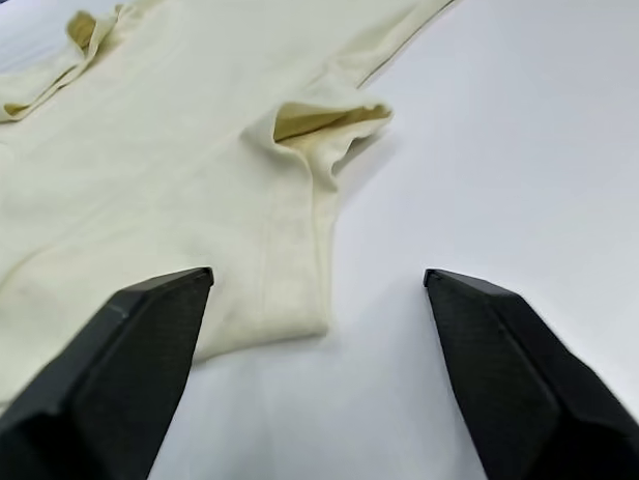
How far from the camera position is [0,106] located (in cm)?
24.9

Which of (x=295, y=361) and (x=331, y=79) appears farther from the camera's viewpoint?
(x=331, y=79)

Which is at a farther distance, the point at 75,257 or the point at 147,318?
the point at 75,257

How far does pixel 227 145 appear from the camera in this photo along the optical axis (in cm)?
16.7

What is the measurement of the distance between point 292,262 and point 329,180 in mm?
40

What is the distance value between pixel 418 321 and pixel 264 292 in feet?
0.17

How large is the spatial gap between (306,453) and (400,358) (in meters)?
0.04

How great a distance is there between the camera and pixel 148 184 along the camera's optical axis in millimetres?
161

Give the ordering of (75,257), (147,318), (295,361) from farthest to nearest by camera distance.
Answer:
1. (75,257)
2. (295,361)
3. (147,318)

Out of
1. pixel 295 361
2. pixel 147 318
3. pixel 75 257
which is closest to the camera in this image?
pixel 147 318

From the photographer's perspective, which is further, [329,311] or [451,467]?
[329,311]

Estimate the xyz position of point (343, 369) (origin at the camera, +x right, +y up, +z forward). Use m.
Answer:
(0.007, -0.040, 0.096)

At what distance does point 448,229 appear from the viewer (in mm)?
114

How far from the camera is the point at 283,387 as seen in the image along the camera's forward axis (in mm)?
97

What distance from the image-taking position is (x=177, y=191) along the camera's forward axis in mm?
152

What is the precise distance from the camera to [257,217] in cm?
13.2

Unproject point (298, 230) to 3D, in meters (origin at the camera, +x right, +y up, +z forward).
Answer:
(-0.008, 0.003, 0.121)

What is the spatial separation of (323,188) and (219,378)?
0.08 m

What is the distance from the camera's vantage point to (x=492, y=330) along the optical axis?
0.209 ft

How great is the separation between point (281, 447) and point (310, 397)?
15 mm

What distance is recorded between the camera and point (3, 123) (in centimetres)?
24.7

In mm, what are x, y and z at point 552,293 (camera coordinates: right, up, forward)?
(71, -16, 94)

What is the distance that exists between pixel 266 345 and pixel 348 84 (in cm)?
13.8
